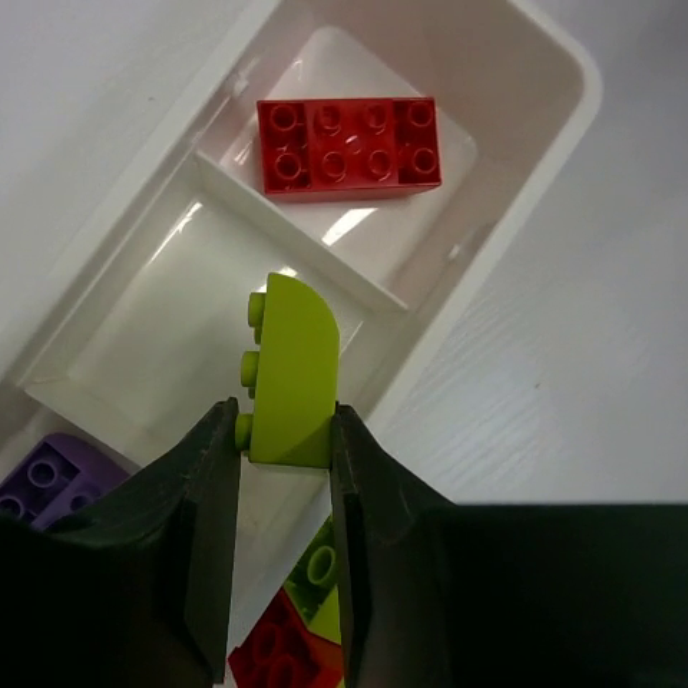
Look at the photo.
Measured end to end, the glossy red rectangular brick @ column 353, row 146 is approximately 6.3 cm.
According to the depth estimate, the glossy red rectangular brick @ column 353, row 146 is 19.3 cm from the camera.
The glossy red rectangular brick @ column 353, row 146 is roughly 3.3 cm across.
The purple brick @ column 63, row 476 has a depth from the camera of 18.0 cm.
